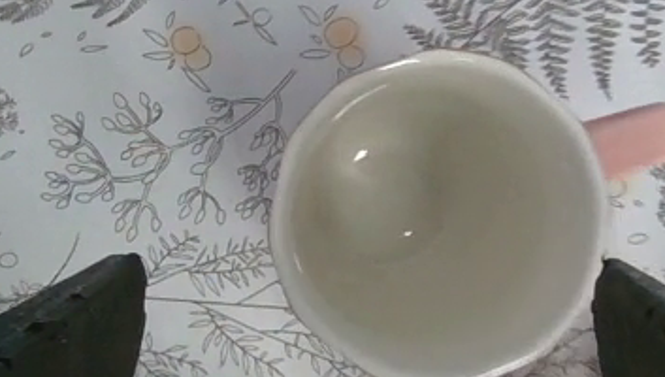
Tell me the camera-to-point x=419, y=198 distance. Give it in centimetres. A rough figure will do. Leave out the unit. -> 30
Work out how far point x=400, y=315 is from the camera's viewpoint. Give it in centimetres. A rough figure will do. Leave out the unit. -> 22
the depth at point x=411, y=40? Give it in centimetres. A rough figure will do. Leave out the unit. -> 31
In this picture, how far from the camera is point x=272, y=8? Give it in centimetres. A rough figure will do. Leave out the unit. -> 30
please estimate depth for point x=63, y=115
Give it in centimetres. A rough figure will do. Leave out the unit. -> 30
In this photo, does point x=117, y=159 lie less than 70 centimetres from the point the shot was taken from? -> Yes.
